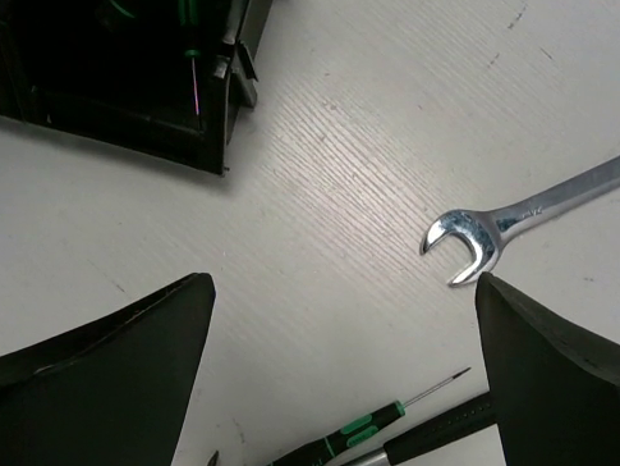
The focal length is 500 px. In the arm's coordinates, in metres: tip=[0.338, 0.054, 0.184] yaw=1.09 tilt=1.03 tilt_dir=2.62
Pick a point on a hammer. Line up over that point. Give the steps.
Hammer: at (471, 416)
Spot straight below the gripper: (335, 296)
Error right in the image ≈ 0.084 m
Error up in the image ≈ -0.074 m
Image right, in the arm's axes = (cos(yaw), sin(yaw)) = (cos(1.09), sin(1.09)) = (0.462, 0.887)
Image up, in the arm's axes = (-sin(yaw), cos(yaw)) = (-0.887, 0.462)
Move = error right * image right + error up * image up = 0.084 * (0.462, 0.887) + (-0.074) * (-0.887, 0.462) = (0.104, 0.040) m
New position = tip + move = (0.338, 0.054) + (0.104, 0.040) = (0.442, 0.094) m
Length of the move = sqrt(0.104^2 + 0.040^2) = 0.111 m
Lined up to begin with (within 0.02 m)? 0.111 >= 0.02, so no
